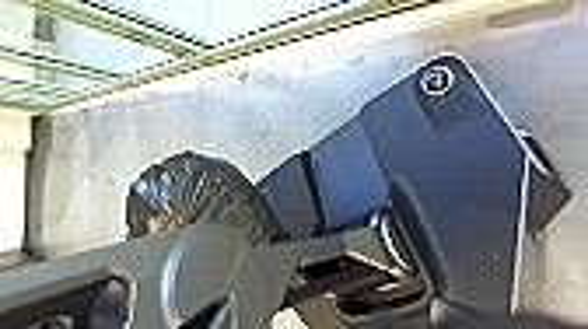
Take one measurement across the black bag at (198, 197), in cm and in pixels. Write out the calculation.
Actual span ≈ 24.1 cm
Opposite edges: (131, 194), (264, 201)
Span in pixels = sqrt((264 - 131)^2 + (201 - 194)^2) = 133 px
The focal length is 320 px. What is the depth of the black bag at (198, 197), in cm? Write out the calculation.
Depth = focal length * actual span / span in pixels = 320 * 24.1 / 133 = 58.0 cm
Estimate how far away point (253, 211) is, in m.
0.560
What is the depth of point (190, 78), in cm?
163.2
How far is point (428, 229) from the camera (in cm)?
55.9
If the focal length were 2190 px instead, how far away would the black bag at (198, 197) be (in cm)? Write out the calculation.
Depth = focal length * actual span / span in pixels = 2190 * 24.1 / 133 = 396.8 cm
